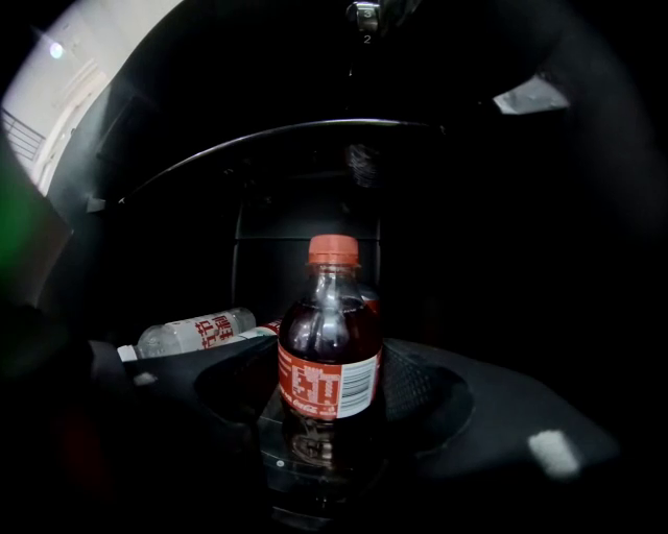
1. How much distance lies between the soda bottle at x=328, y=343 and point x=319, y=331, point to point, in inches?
0.3 in
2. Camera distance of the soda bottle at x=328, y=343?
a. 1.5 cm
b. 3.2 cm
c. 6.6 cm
c. 6.6 cm
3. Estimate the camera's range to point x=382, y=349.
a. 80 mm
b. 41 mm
a. 80 mm
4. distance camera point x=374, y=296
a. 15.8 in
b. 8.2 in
b. 8.2 in
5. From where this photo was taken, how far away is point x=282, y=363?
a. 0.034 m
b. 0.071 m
b. 0.071 m
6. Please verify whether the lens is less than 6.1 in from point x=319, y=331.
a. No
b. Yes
b. Yes
